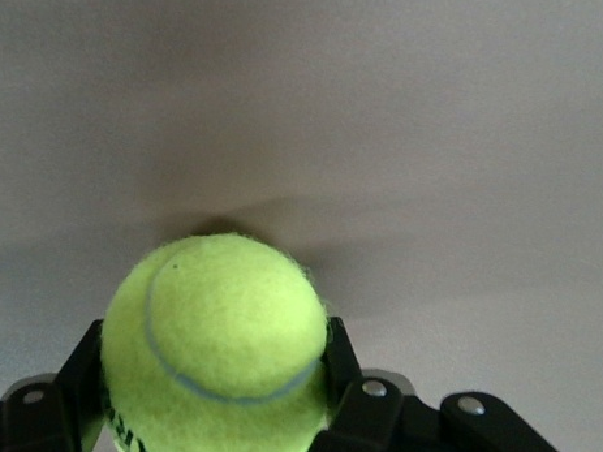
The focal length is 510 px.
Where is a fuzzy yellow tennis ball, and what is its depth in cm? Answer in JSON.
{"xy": [214, 326], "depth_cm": 12.1}
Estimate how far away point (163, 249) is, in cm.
14.6
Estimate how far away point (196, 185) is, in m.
0.156
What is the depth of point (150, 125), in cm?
14.6
